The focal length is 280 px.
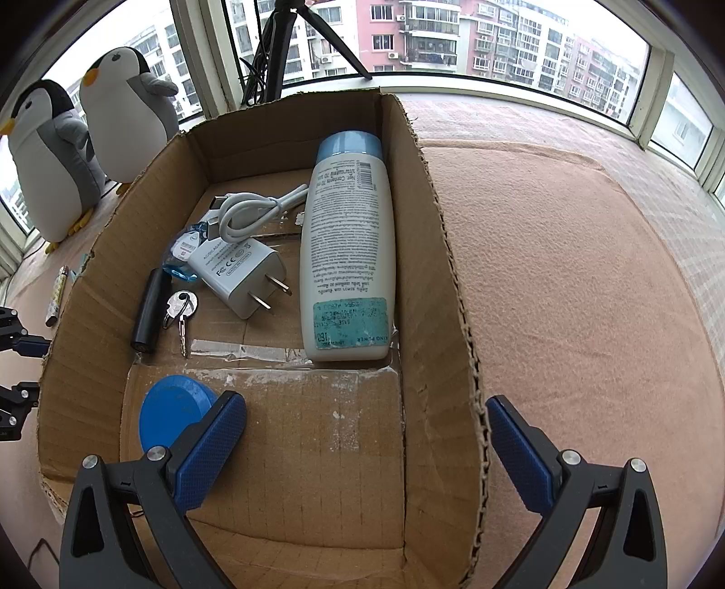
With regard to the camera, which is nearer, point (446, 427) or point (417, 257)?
point (446, 427)

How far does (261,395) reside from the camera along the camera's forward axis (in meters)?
0.103

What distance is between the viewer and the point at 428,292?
79 mm

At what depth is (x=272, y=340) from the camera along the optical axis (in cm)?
11.5

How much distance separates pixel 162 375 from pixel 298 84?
1.208 feet

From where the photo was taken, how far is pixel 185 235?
131mm

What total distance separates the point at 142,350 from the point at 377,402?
0.118 m

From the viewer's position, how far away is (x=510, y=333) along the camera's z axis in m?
0.112

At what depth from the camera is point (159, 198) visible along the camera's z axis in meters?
0.128

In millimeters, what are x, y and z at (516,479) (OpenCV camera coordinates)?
(51, 53, 69)

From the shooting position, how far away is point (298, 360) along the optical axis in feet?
0.359

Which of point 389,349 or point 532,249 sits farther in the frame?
point 532,249

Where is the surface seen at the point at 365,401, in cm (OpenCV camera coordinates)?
(0.2, 3.2, 9.9)

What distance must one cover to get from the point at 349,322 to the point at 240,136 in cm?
14.8

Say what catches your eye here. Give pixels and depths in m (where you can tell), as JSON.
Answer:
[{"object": "cardboard box", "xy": [453, 317], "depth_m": 0.061}, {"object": "charger", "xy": [236, 272], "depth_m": 0.108}, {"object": "small blue dropper bottle", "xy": [181, 254], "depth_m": 0.124}, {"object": "black cylinder", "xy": [147, 313], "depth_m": 0.115}, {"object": "blue lid", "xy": [172, 417], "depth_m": 0.090}, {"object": "coiled cable", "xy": [254, 209]}]

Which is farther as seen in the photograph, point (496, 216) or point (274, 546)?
point (496, 216)

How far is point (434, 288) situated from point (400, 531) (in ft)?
0.271

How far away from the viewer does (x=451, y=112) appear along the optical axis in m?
0.228
